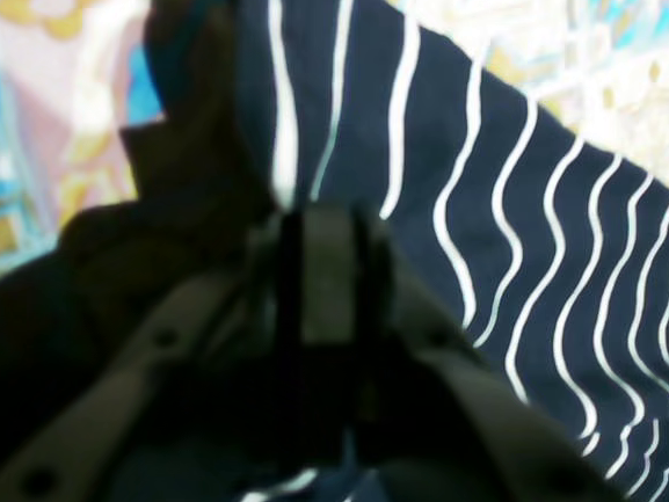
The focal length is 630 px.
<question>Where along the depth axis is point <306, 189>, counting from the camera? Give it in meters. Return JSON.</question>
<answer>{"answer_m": 0.135}</answer>
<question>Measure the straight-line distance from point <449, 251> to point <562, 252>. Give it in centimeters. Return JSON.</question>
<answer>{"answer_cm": 5.0}</answer>
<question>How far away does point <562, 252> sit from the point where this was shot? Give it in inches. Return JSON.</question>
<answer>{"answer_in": 7.8}</answer>
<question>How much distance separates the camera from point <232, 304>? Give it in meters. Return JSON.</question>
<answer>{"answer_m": 0.096}</answer>
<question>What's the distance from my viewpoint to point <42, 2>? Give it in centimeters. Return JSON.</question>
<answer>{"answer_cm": 10.9}</answer>
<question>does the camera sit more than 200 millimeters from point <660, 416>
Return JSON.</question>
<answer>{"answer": true}</answer>
